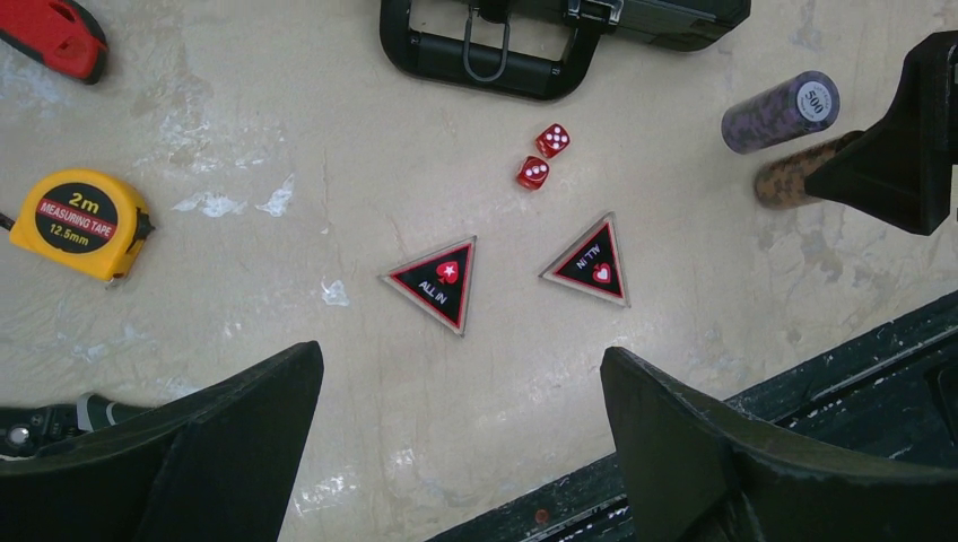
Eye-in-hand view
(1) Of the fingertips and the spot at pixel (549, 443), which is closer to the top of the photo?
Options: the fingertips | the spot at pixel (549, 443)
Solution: the fingertips
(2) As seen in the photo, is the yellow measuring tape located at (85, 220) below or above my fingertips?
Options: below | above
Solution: above
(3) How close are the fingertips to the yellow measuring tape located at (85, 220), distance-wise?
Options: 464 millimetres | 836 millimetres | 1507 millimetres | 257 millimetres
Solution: 257 millimetres
